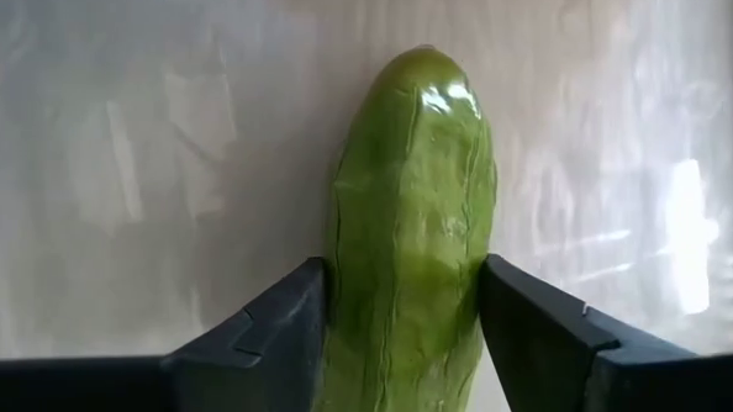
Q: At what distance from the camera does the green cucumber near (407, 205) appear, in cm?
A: Its depth is about 8.7 centimeters.
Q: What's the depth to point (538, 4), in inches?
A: Roughly 5.3 inches from the viewpoint.
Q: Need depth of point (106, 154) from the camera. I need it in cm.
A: I'd estimate 10.9 centimeters.
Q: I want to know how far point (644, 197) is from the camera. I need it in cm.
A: It's roughly 15.2 centimeters from the lens.
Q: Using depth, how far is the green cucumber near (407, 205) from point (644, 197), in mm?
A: roughly 117 millimeters
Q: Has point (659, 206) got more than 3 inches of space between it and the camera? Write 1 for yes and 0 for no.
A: 1
